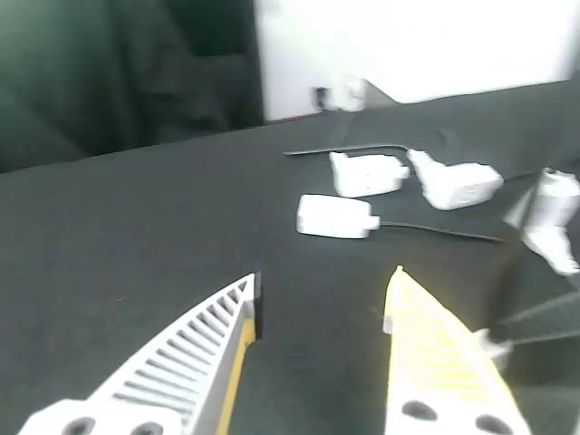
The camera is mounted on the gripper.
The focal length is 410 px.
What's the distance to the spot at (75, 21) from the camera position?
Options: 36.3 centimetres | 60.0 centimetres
60.0 centimetres
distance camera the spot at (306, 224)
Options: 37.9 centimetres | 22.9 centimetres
37.9 centimetres
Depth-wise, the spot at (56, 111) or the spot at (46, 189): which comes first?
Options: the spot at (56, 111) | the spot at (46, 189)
the spot at (46, 189)
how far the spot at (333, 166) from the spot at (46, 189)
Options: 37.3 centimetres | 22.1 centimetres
37.3 centimetres
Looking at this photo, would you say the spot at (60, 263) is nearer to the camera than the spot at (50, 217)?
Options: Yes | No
Yes
